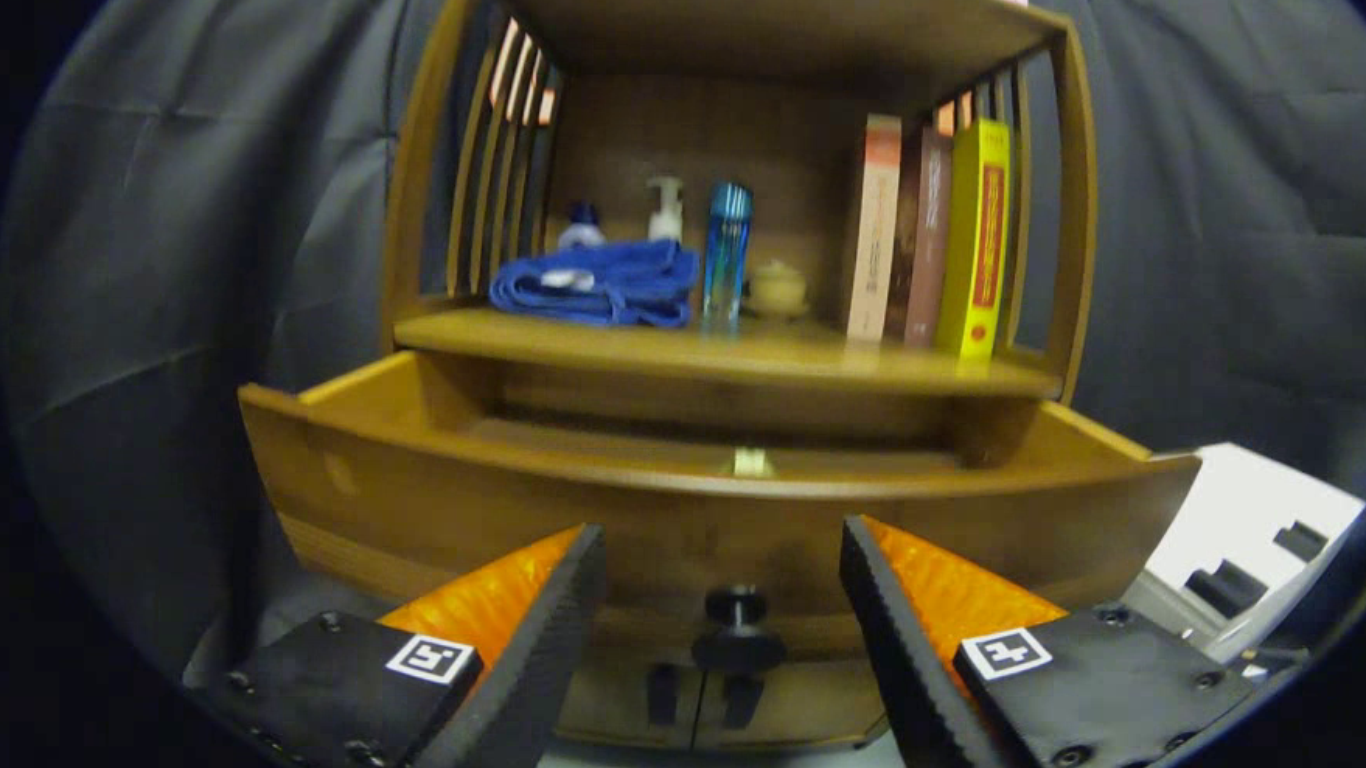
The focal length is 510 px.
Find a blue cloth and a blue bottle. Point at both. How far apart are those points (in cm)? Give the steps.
Blue cloth: at (639, 274), depth ≈ 47.2 cm
Blue bottle: at (729, 196), depth ≈ 61.9 cm
Difference across the image ≈ 15.9 cm
Depth difference = 61.9 - 47.2 = 14.7 cm
Total distance = sqrt(difference across the image^2 + depth difference^2) = sqrt(15.9^2 + 14.7^2) = 21.7 cm
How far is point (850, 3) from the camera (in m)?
0.394
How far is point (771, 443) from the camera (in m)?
0.516
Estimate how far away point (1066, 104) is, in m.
0.350
